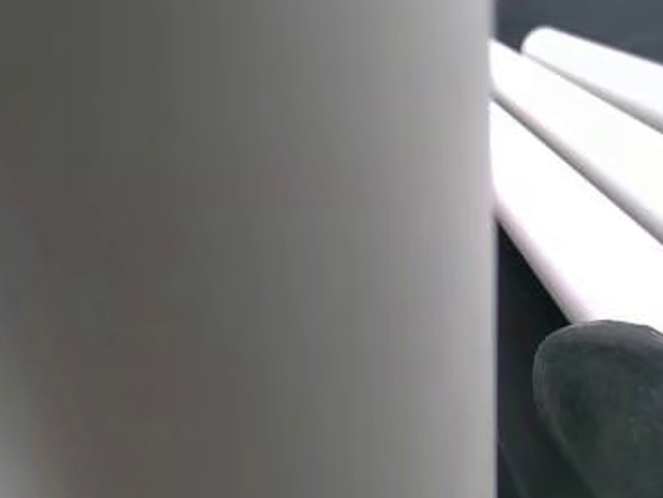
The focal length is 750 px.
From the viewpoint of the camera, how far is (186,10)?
40 mm

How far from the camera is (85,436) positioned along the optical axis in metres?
0.048

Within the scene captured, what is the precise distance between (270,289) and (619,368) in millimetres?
49

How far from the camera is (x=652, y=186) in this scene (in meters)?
0.271

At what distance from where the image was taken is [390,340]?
0.073 metres

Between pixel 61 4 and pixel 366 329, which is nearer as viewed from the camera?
pixel 61 4

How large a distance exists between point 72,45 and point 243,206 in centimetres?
1.4

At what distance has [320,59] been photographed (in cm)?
4.6

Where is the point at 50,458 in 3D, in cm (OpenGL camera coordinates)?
(-1.9, -1.4, -4.9)

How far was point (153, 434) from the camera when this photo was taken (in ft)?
0.161

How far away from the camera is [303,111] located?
46 mm

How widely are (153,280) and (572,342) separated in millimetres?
60

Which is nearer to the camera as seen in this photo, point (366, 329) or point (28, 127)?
point (28, 127)

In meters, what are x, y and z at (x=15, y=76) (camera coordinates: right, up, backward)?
(-0.016, 0.009, -0.037)

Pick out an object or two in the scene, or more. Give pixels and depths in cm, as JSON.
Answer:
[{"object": "leg", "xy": [101, 296], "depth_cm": 4.4}]

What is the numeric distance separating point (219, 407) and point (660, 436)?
4.6 centimetres

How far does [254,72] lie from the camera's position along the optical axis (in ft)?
0.142
